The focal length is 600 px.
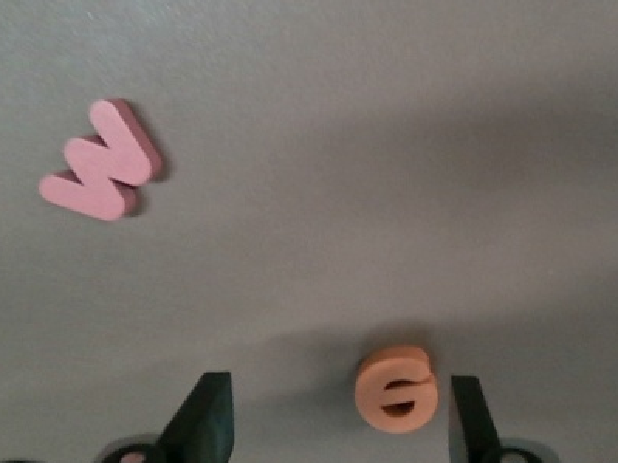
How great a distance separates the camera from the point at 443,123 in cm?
16.4

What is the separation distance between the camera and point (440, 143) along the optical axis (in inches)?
6.54

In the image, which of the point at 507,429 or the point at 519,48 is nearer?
the point at 519,48

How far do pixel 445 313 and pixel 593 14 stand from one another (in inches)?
3.75

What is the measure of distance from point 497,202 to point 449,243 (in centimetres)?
1.9

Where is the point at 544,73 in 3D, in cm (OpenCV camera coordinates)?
(6.4, -4.3, 15.5)

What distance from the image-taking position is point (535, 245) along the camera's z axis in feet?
0.557

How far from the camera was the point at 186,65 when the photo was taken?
17.3 centimetres

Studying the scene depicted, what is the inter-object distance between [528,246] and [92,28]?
14.0cm

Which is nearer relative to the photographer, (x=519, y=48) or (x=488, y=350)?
(x=519, y=48)

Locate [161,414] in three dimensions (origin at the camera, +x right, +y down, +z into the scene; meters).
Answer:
(-0.047, 0.060, 0.208)

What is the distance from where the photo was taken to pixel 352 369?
0.629ft

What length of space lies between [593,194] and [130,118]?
0.441 ft

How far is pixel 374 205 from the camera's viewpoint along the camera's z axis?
175 millimetres

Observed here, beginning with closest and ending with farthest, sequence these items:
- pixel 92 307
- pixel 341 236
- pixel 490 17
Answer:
pixel 490 17, pixel 341 236, pixel 92 307

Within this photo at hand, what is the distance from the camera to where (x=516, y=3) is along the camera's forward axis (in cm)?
15.1

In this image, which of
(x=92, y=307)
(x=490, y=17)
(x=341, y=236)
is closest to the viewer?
(x=490, y=17)

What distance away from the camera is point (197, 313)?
19.5 cm

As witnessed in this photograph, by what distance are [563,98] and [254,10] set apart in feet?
0.291

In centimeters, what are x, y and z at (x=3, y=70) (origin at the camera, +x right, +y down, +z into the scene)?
(-8.8, -4.7, 18.3)

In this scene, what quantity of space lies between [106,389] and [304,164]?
102 mm

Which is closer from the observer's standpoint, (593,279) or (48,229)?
(593,279)

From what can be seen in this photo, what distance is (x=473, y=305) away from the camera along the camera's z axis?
179 millimetres
